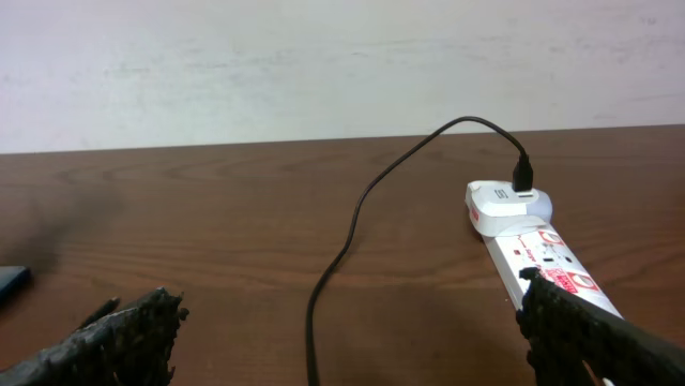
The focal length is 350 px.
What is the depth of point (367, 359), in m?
0.258
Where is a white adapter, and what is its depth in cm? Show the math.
Position in the image: (510, 214)
Edge pixels: (501, 276), (561, 240)
Apparent size = sqrt((561 - 501)^2 + (276 - 240)^2) = 70 px
Real size: about 6.4 cm
Depth = focal length * real size / apparent size = 350 * 6.4 / 70 = 32.0 cm
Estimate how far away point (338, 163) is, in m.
0.538
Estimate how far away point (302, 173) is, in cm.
52.0
